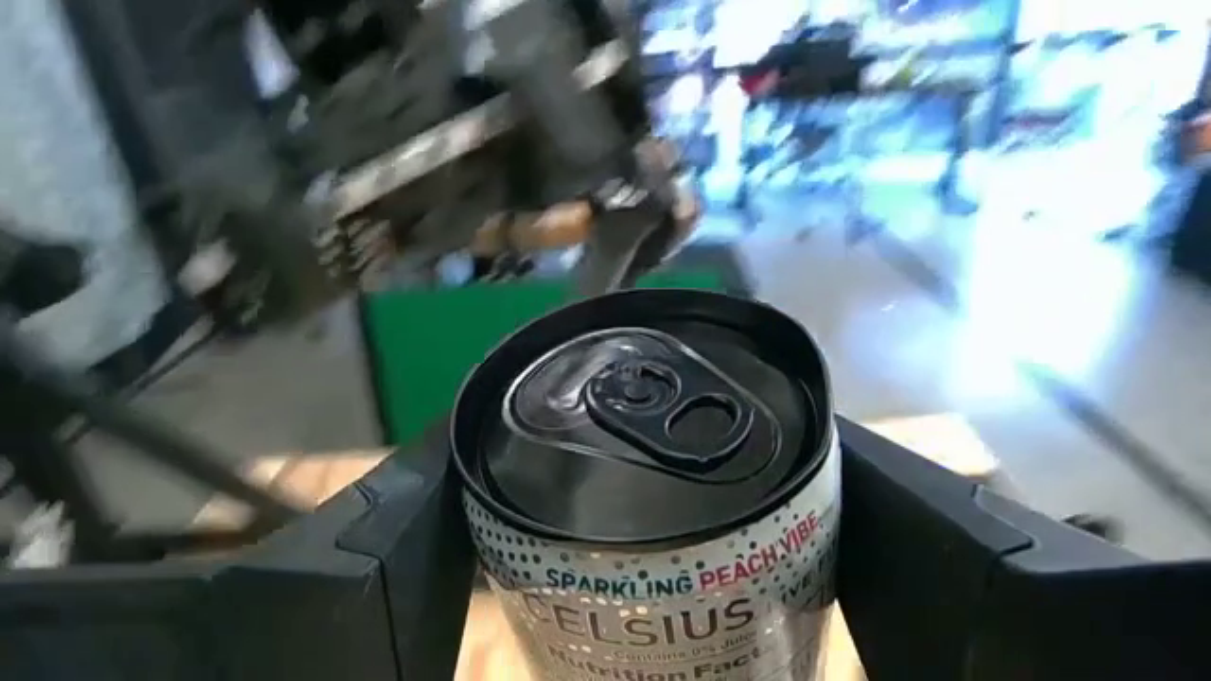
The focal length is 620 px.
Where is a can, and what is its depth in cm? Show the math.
Pixel: (646, 426)
Endpoints: (466, 485), (839, 485)
Size in pixels = 839 - 466 = 373 px
True size ≈ 4.7 cm
Distance from the camera = focal length * true size / size in pixels = 620 * 4.7 / 373 = 7.8 cm
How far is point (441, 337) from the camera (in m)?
1.514
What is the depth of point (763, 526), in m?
0.071
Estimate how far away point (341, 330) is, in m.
3.044
